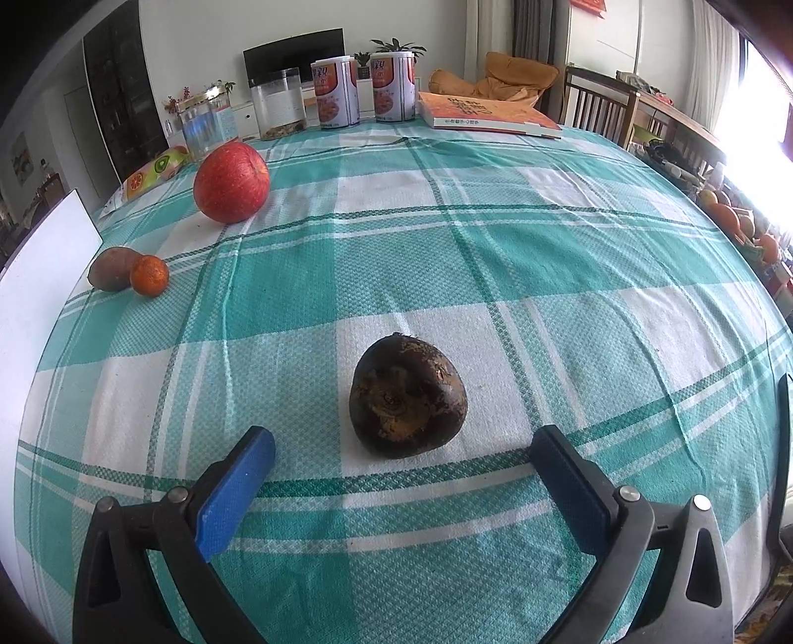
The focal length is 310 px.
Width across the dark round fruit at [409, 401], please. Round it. 4 cm wide.
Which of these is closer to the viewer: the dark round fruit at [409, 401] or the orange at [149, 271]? The nearer one is the dark round fruit.
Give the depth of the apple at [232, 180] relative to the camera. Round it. Around 18 cm.
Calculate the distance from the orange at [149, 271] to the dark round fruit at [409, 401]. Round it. About 19 cm.
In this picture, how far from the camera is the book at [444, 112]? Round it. Looks like 34 cm.
